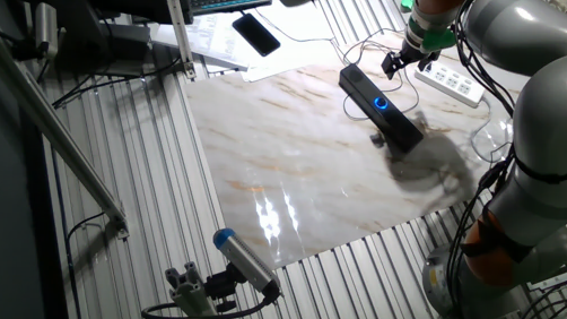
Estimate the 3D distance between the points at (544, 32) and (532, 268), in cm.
43.4
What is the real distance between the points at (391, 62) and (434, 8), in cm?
22.7
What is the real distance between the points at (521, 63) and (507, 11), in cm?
8.8
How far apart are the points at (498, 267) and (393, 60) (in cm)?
53.3
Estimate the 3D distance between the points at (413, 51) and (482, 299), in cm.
58.3
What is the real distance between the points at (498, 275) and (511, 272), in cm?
2.4
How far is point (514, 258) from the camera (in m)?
0.928
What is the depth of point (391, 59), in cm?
123.4
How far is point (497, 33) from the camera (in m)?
0.840
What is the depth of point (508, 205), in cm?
91.0
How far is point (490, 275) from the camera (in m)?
0.963
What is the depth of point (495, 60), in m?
0.868
